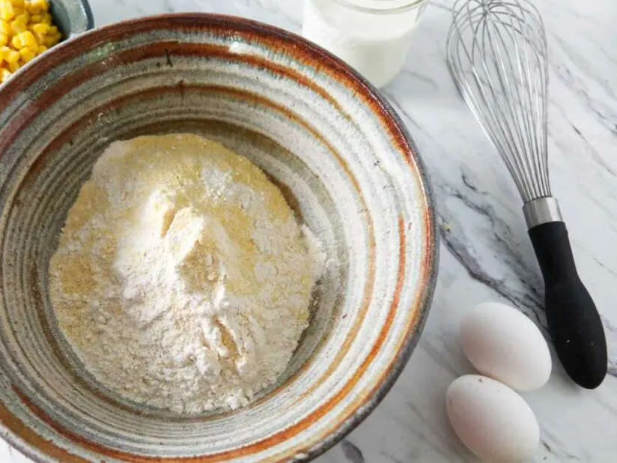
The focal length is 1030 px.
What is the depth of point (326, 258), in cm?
55.8
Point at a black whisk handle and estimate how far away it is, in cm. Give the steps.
Location: (570, 307)
Edges: (544, 223), (593, 387)
Size in pixels = √((593 - 544)² + (387 - 223)²) = 171 px
True size ≈ 9.3 cm
Depth = focal length · true size / size in pixels = 1030 · 9.3 / 171 = 56.0 cm
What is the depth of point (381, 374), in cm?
46.9
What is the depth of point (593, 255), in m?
0.603
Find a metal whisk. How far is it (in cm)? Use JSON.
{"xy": [520, 141], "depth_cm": 62.6}
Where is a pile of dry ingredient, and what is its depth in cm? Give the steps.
Location: (183, 274)
Edges: (135, 138), (231, 407)
Size in pixels = √((231 - 135)² + (407 - 138)²) = 286 px
True size ≈ 14.8 cm
Depth = focal length · true size / size in pixels = 1030 · 14.8 / 286 = 53.3 cm
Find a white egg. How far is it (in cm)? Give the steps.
Location: (506, 346)
Edges: (468, 313), (546, 381)
Size in pixels = √((546 - 468)² + (381 - 313)²) = 103 px
True size ≈ 5.5 cm
Depth = focal length · true size / size in pixels = 1030 · 5.5 / 103 = 55.0 cm
